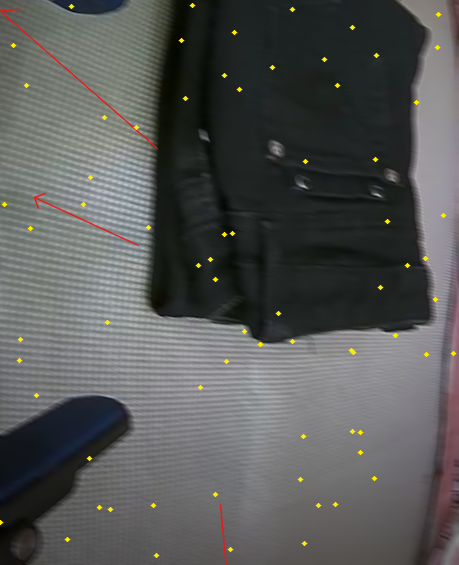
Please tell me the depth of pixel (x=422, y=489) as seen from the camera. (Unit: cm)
44.2 centimetres
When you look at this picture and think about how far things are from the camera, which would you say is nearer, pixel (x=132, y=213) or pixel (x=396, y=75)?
Pixel (x=132, y=213)
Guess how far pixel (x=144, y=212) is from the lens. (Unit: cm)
22.9 centimetres
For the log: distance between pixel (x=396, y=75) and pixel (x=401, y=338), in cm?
21.8 centimetres
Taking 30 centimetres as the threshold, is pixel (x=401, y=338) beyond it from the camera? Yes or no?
Yes
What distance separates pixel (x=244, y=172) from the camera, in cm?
22.0 centimetres
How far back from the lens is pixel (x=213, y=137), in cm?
21.4 centimetres
